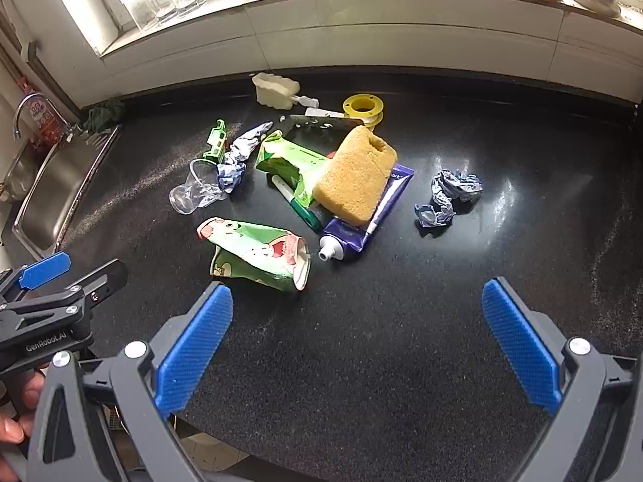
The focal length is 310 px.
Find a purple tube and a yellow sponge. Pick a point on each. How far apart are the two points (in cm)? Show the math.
Purple tube: pixel (341, 242), depth ≈ 30.9 cm
Yellow sponge: pixel (349, 187), depth ≈ 30.7 cm
Gap across the image ≈ 5.5 cm
Depth gap = 30.9 - 30.7 = 0.2 cm
Total distance = sqrt(gap across the image^2 + depth gap^2) = sqrt(5.5^2 + 0.2^2) = 5.5 cm
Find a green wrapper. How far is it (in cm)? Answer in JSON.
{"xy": [294, 162], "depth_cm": 34.1}
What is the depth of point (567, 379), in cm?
5.7
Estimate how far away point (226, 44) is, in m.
0.436
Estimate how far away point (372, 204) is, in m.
0.314
